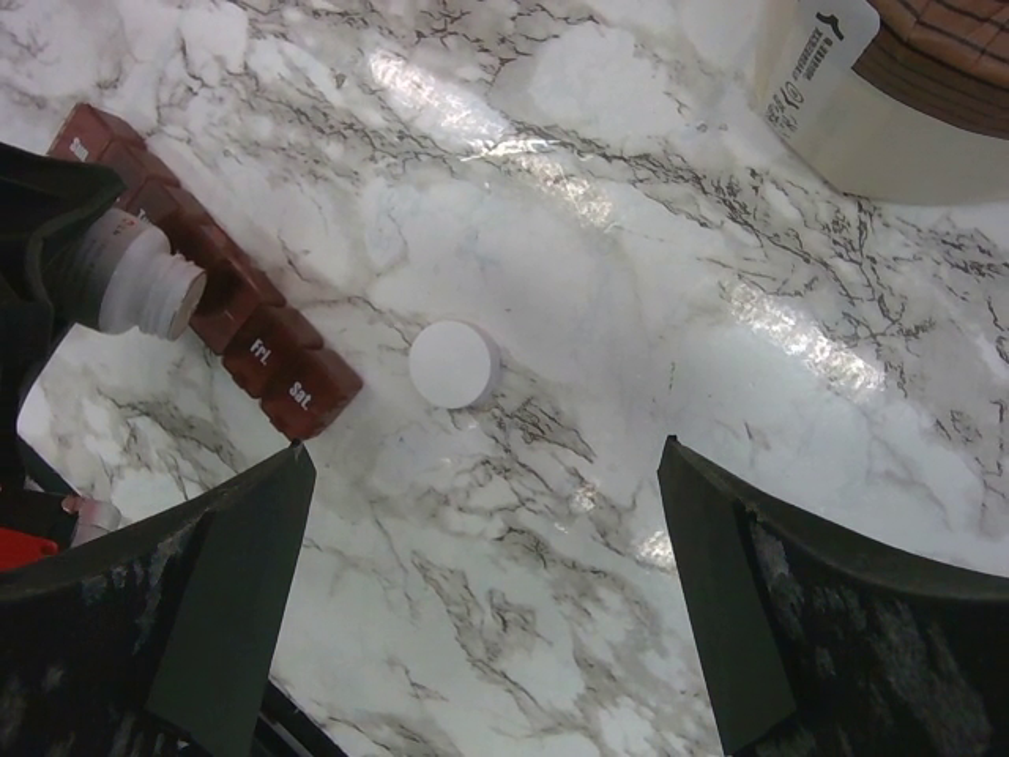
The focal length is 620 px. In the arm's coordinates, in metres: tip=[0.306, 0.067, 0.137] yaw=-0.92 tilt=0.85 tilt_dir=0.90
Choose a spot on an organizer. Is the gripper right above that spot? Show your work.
Organizer: pixel (292, 371)
Where the gripper would land: (572, 410)
Offset right in the picture ≈ -0.124 m
Offset up in the picture ≈ 0.018 m
Picture right, in the arm's axes = (cos(yaw), sin(yaw)) = (cos(-0.92), sin(-0.92)) = (0.606, -0.796)
Picture up, in the arm's axes = (-sin(yaw), cos(yaw)) = (0.796, 0.606)
Move = offset right × picture right + offset up × picture up = -0.124 × (0.606, -0.796) + 0.018 × (0.796, 0.606) = (-0.061, 0.110) m
Target = tip + move = (0.306, 0.067) + (-0.061, 0.110) = (0.245, 0.177) m
Distance to move = √((-0.061)² + 0.110²) = 0.126 m
Lined up (within 0.02 m)? 0.126 ≥ 0.02, so no
